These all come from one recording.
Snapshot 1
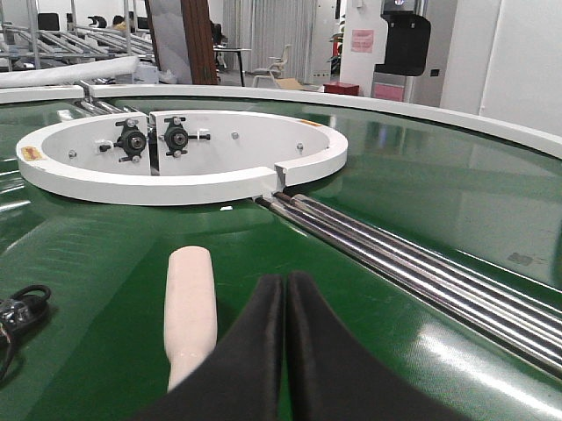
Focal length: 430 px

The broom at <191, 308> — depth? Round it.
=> about 0.3m
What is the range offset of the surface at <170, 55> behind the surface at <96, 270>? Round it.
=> about 1.8m
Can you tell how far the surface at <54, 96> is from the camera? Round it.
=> about 1.4m
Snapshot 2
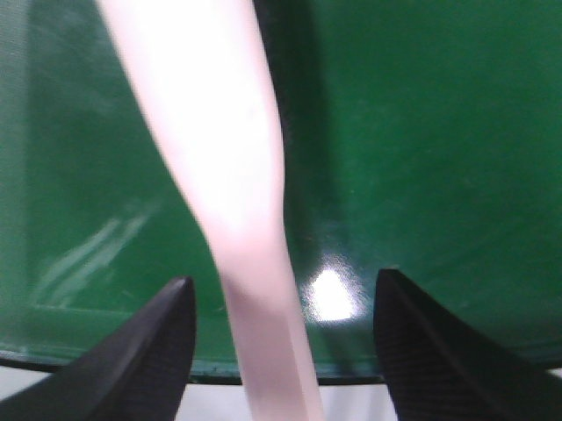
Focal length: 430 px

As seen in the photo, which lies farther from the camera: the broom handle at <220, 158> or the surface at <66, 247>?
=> the surface at <66, 247>
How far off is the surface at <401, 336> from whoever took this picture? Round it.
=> about 0.1m
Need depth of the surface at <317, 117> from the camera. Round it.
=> about 0.2m
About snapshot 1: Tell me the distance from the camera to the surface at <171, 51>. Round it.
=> about 2.2m
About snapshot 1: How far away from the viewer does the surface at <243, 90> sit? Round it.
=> about 1.7m
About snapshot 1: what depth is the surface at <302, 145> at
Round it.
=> about 1.1m
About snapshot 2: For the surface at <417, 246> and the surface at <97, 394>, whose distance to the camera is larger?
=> the surface at <417, 246>
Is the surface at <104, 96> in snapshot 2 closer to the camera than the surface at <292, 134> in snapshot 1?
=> yes
